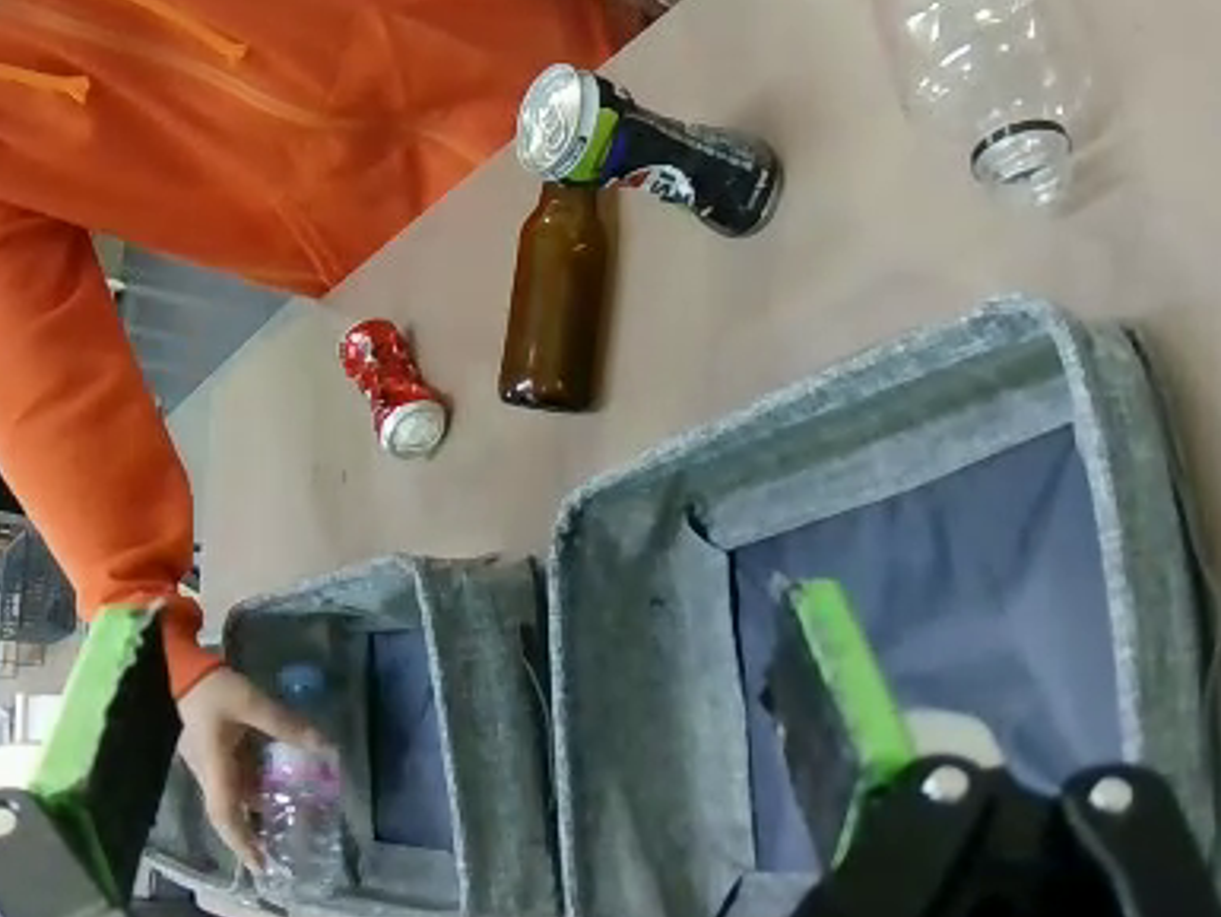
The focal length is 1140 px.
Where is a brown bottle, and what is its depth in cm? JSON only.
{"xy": [550, 369], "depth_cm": 66.3}
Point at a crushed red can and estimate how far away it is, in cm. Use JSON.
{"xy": [407, 410], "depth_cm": 81.4}
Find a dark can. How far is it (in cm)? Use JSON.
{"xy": [585, 131], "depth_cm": 51.8}
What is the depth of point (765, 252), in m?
0.57
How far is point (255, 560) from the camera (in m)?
1.10
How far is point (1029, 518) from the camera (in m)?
0.40
